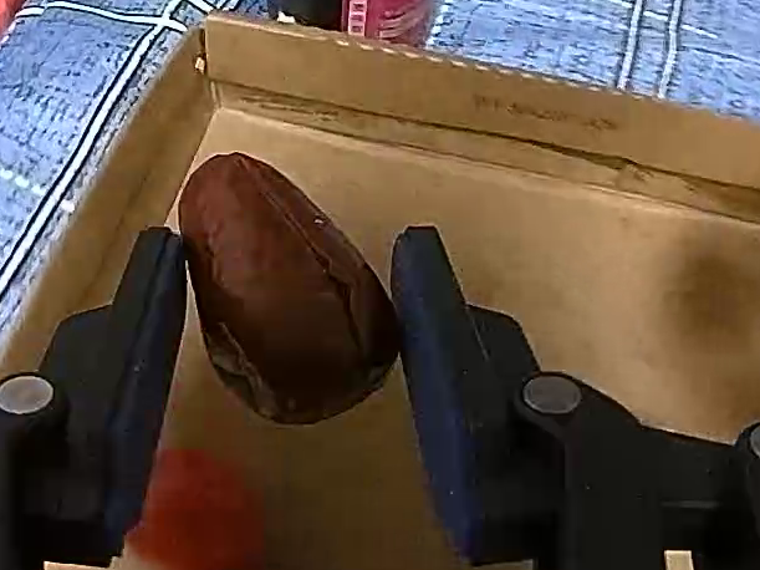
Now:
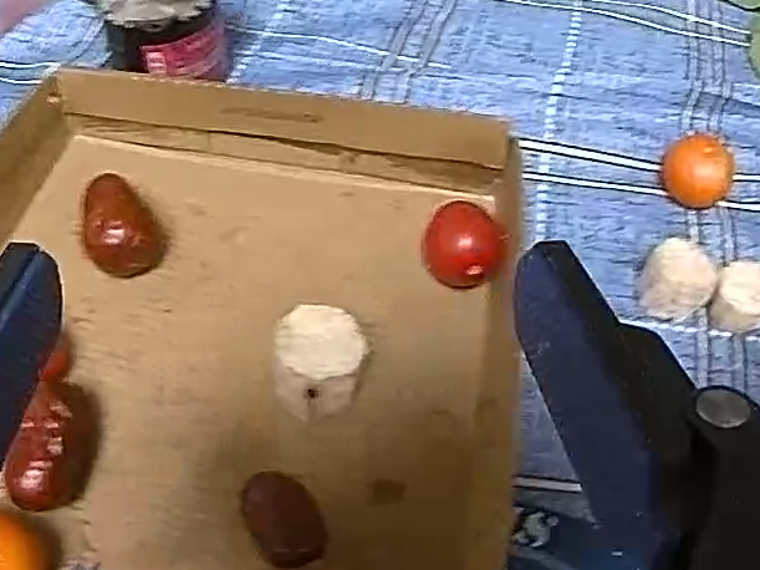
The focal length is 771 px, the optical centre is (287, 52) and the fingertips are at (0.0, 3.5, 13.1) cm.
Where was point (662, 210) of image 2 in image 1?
out of view
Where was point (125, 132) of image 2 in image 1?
[305, 114]
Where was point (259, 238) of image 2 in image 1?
[517, 280]
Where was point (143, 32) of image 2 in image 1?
out of view
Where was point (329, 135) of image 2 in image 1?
[620, 146]
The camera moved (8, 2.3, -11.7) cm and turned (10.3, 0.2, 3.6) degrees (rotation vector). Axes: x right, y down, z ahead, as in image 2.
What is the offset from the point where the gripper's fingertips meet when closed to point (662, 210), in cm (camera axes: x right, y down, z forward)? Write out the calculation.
In image 1: out of view, so can't triangulate
Depth ≈ 29.8 cm
Right of the camera ≈ 16.1 cm
Down from the camera ≈ 6.8 cm
From the fingertips = (right, down, depth) - fingertips = (16.1, 6.8, 29.8) - (0.0, 3.5, 13.1) = (16.1, 3.3, 16.7) cm
Between the fingers? no
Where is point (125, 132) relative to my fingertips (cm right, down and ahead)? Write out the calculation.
In image 1: (305, 114)
Lens distortion: small
Without the rotation = (305, 114) rotated by (-10.3, -0.2, -3.6) degrees = (311, 256)
Disparity in x = 311 - 125 = 186 px
Pixels from centre = 311 - 287 = 24 px
Depth = (focal length × move right - pixels from centre × move ahead) / disparity = (771 × 8 - 24 × (-11.7)) / 186 = (6168 - (-280.8)) / 186 = 6448.8 / 186 = 34.7 cm
Right of the camera ≈ -7.5 cm
Down from the camera ≈ 3.7 cm
From the fingertips = (right, down, depth) - fingertips = (-7.5, 3.7, 34.7) - (0.0, 3.5, 13.1) = (-7.5, 0.2, 21.6) cm
Between the fingers? no
